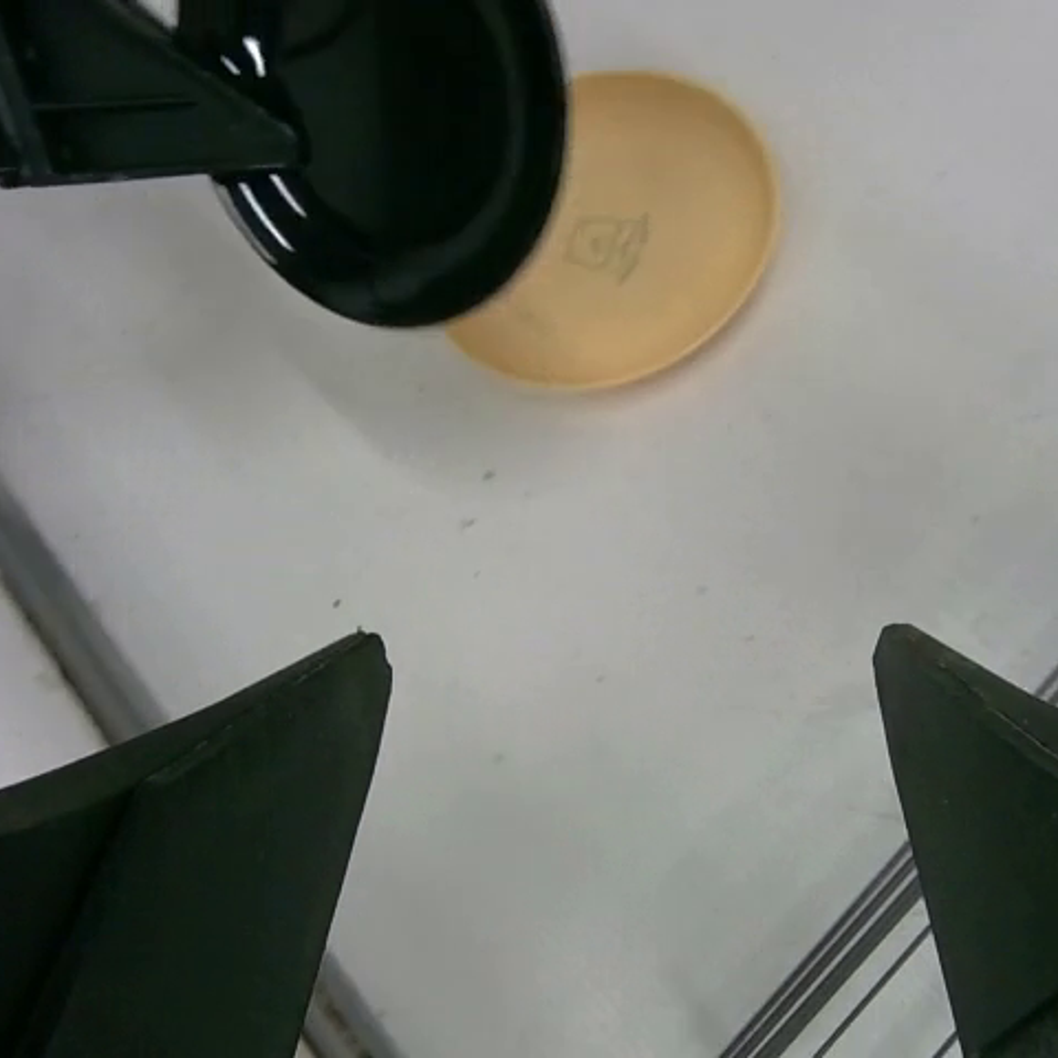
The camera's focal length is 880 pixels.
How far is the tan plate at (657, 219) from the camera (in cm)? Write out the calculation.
Actual size ≈ 18.9 cm
Opposite edges: (561, 389), (713, 90)
Apparent size = √((713 - 561)² + (389 - 90)²) = 335 px
Distance = focal length × actual size / apparent size = 880 × 18.9 / 335 = 49.6 cm
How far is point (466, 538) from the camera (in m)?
0.451
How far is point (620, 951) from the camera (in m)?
0.376
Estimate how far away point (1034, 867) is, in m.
0.087
